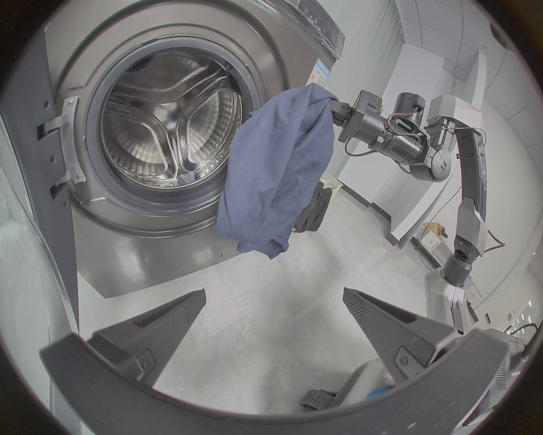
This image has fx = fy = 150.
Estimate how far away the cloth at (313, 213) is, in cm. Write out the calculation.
Real size ≈ 28.3 cm
Edge pixels: (302, 232), (328, 188)
Apparent size = sqrt((328 - 302)^2 + (232 - 188)^2) = 51 px
Distance from the camera = focal length * real size / apparent size = 150 * 28.3 / 51 = 83.2 cm
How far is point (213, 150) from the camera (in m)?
0.531
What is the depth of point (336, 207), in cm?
151.3
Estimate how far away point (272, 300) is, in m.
0.513
